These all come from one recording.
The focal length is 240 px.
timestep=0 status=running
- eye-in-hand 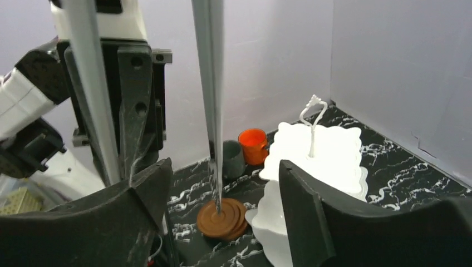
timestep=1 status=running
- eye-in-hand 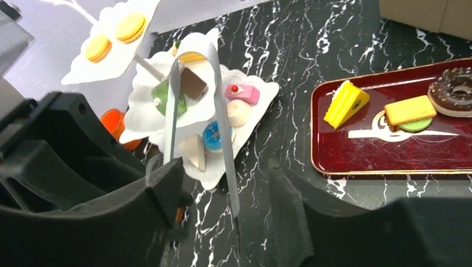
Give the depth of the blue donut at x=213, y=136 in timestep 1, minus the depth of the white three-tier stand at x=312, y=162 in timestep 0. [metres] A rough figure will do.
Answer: 0.08 meters
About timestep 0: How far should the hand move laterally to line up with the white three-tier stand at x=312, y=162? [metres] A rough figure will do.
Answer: 0.13 meters right
